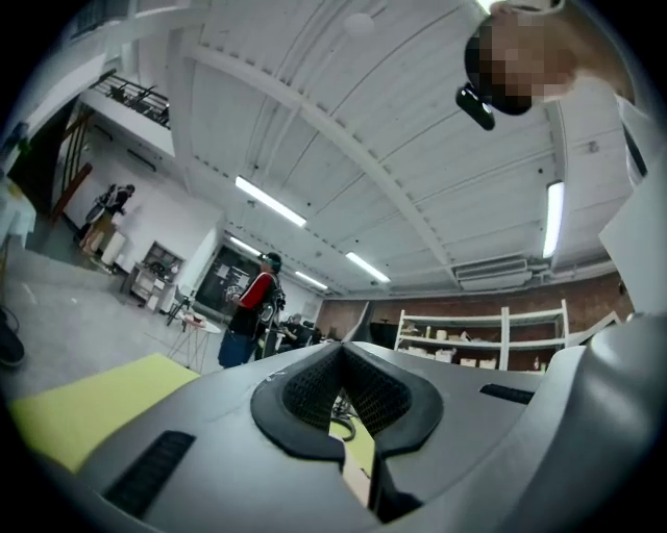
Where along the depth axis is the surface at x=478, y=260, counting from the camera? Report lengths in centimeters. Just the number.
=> 226.8
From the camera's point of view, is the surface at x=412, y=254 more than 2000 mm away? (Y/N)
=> Y
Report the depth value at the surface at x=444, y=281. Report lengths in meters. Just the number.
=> 3.384
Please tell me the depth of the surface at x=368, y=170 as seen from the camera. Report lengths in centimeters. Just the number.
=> 155.7
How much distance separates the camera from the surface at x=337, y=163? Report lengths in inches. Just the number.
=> 70.2
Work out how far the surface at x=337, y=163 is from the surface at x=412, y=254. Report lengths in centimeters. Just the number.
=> 214.2
